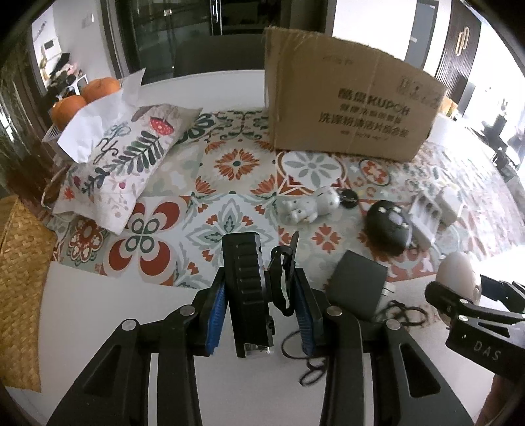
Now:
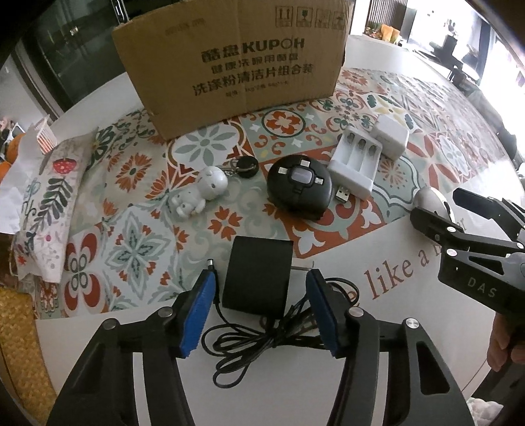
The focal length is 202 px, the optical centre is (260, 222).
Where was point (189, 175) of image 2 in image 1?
[297, 188]
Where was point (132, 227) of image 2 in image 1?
[230, 213]
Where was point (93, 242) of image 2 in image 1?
[174, 212]
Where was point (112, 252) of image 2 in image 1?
[199, 228]
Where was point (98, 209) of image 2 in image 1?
[187, 183]
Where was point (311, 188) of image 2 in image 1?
[400, 230]
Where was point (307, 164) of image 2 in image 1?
[399, 210]
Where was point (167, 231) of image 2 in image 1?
[271, 228]
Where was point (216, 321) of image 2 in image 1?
hidden
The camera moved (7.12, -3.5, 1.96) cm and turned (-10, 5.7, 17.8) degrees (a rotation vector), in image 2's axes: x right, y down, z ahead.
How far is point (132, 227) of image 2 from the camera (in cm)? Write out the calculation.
Same point in image 1: (230, 213)
Lens distortion: too large to triangulate
Estimated depth ≈ 17.1 cm
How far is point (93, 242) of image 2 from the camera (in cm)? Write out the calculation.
Same point in image 1: (174, 212)
Lens distortion: too large to triangulate
Estimated depth ≈ 16.7 cm
